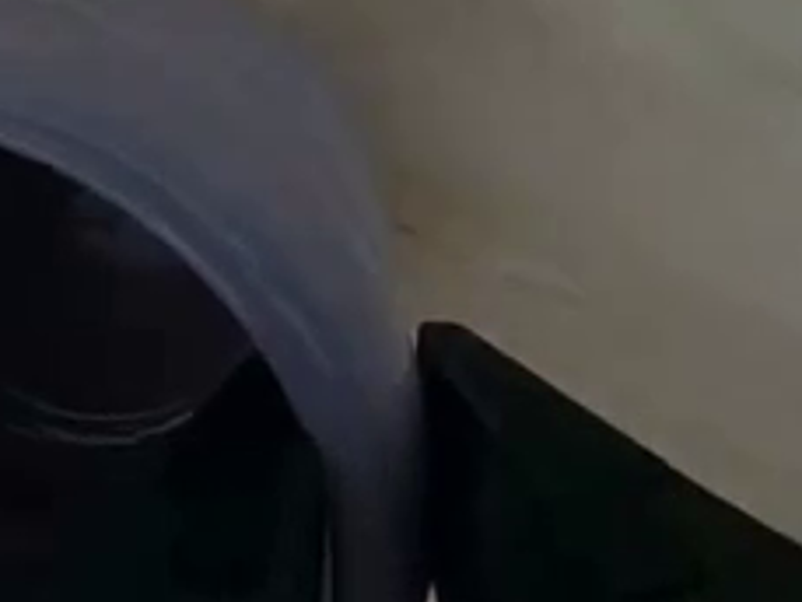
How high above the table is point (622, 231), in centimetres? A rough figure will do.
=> Around 0cm
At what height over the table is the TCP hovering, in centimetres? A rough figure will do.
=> Around 8cm
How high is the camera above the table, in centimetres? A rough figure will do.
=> Around 18cm
